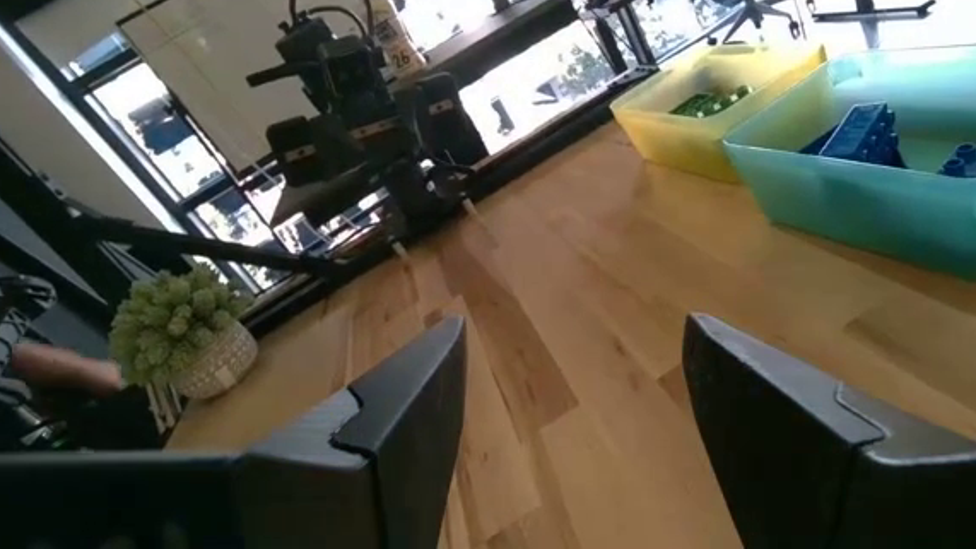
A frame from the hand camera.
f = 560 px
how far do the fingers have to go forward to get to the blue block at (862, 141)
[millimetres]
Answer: 232 mm
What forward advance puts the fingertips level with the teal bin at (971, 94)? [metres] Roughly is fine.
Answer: 0.25 m
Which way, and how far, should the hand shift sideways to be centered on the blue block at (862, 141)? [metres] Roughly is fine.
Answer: 0.19 m to the right
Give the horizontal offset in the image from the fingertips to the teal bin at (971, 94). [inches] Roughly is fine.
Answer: 10 in to the right
